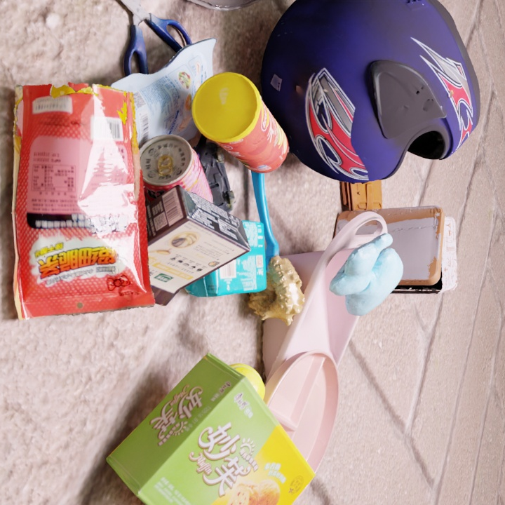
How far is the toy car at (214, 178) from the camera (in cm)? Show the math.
Edge pixels: (202, 137), (229, 211)
Physical size across the view ≈ 9.5 cm
Size in pixels = sqrt((229 - 202)^2 + (211 - 137)^2) = 79 px
Focal length ≈ 640 px
Distance = focal length * physical size / size in pixels = 640 * 9.5 / 79 = 77.0 cm
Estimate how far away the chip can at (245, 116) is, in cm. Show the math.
Edge pixels: (208, 78), (267, 173)
Physical size across the view ≈ 13.0 cm
Size in pixels = sqrt((267 - 208)^2 + (173 - 78)^2) = 112 px
Distance = focal length * physical size / size in pixels = 640 * 13.0 / 112 = 74.3 cm
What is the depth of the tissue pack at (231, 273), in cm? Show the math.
Edge pixels: (260, 222), (196, 296)
Physical size across the view ≈ 12.0 cm
Size in pixels = sqrt((260 - 196)^2 + (296 - 222)^2) = 98 px
Distance = focal length * physical size / size in pixels = 640 * 12.0 / 98 = 78.4 cm
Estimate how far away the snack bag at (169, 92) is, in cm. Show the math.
Edge pixels: (114, 88), (215, 40)
Physical size across the view ≈ 12.3 cm
Size in pixels = sqrt((215 - 114)^2 + (88 - 40)^2) = 112 px
Distance = focal length * physical size / size in pixels = 640 * 12.3 / 112 = 70.3 cm
